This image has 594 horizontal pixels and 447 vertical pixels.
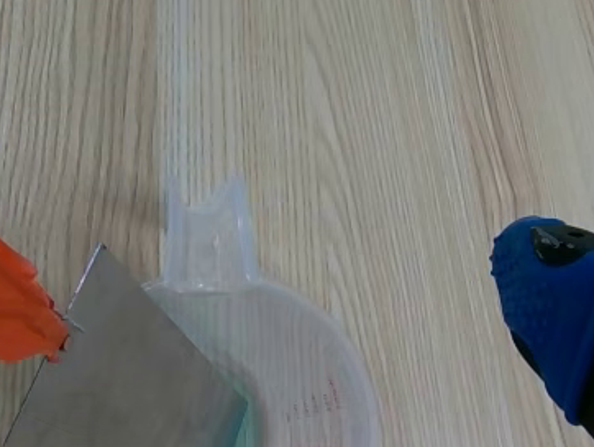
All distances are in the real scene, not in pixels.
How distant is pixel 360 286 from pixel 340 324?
0.02 m

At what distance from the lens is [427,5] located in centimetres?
36.7

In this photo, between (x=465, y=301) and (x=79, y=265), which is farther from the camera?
(x=465, y=301)

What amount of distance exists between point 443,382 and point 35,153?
0.694 ft

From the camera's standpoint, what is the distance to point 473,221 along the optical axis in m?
0.33

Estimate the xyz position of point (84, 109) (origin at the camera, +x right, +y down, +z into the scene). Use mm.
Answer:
(-99, -53, 299)

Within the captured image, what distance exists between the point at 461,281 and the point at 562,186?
8.5cm

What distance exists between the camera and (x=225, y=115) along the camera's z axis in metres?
0.31

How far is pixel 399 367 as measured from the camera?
11.41 inches

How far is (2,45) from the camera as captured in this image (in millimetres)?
301

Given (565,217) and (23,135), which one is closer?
(23,135)

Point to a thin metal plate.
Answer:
[128, 401]

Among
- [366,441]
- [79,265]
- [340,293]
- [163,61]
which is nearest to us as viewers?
[366,441]

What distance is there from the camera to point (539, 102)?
360mm

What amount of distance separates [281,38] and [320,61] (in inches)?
0.94

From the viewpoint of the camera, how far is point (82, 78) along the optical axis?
11.99 inches

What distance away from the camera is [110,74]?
30.8cm

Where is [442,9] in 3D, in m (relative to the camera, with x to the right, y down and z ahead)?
(0.083, -0.123, 0.368)
